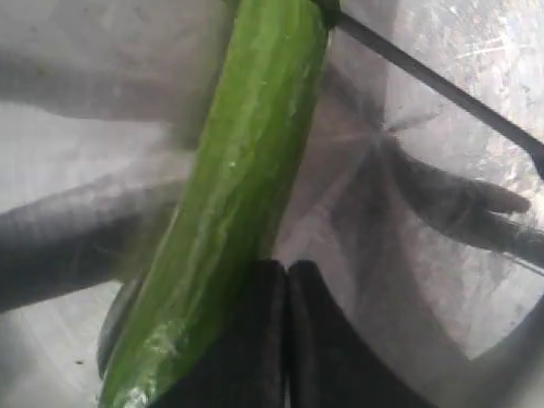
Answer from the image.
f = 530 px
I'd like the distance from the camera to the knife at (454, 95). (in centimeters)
16.1 cm.

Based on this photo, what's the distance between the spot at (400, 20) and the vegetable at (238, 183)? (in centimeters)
7.4 cm.

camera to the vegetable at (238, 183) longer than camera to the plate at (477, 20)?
No.

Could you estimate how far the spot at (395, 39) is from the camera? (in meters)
0.148 m.

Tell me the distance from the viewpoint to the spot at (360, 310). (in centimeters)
16.0 cm.

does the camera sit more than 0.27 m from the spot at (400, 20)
No.

